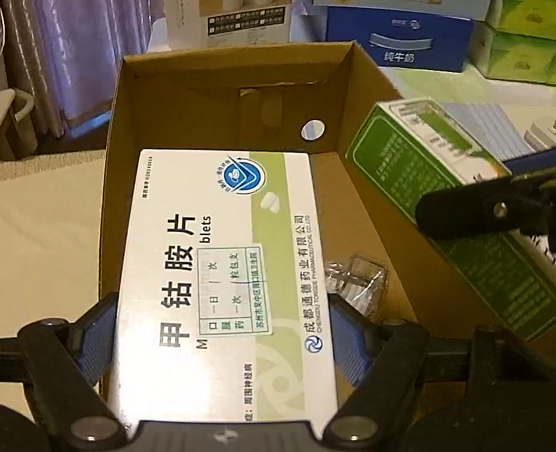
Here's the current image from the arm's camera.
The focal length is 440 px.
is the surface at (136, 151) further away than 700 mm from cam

No.

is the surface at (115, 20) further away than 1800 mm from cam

No.

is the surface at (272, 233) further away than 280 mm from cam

No.

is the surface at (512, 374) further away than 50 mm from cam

Yes.

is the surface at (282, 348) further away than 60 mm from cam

Yes.

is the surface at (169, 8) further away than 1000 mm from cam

No.

